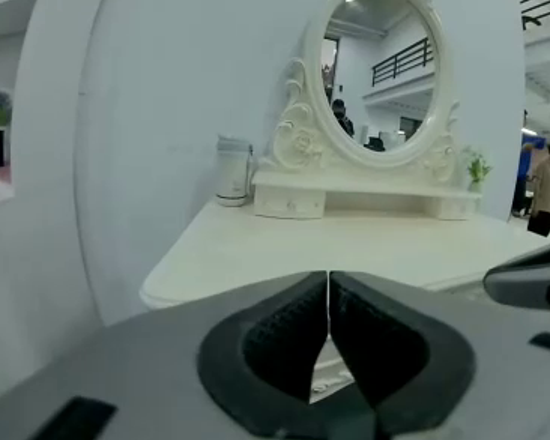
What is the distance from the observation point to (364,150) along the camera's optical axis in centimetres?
61.9

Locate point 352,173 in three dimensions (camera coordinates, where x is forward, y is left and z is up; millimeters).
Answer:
(642, -232, 135)

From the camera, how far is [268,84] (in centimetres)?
57.6

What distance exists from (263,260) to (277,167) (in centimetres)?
32.2

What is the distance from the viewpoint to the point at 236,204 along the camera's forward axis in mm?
604

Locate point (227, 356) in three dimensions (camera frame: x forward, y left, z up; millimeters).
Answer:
(57, 13, -35)

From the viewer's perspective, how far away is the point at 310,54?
0.507 metres

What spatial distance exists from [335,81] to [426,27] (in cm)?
43.4

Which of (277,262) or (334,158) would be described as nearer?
(277,262)

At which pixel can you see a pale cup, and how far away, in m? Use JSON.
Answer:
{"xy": [235, 170], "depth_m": 0.573}

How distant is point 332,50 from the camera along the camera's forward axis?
20.92 inches

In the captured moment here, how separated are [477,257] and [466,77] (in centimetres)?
71.9

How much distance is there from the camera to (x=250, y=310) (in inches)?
3.03

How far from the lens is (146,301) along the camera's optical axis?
0.272m

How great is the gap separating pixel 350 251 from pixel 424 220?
359 millimetres

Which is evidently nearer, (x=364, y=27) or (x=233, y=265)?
(x=233, y=265)

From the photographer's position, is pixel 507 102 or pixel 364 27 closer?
pixel 364 27

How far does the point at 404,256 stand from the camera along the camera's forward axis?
0.402 metres
